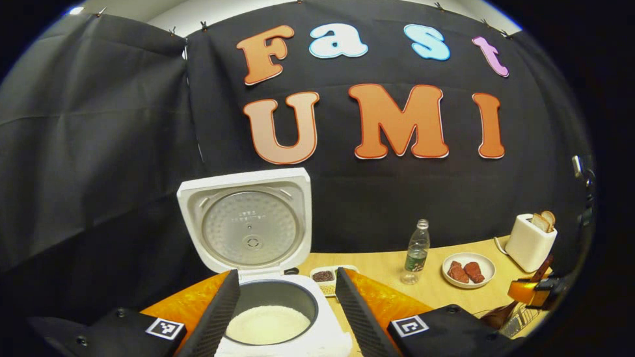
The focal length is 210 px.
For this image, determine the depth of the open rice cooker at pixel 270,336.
Approx. 315 millimetres
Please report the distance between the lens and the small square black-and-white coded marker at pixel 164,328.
Approx. 43 millimetres
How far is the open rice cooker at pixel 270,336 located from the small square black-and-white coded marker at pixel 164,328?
Approx. 417 millimetres
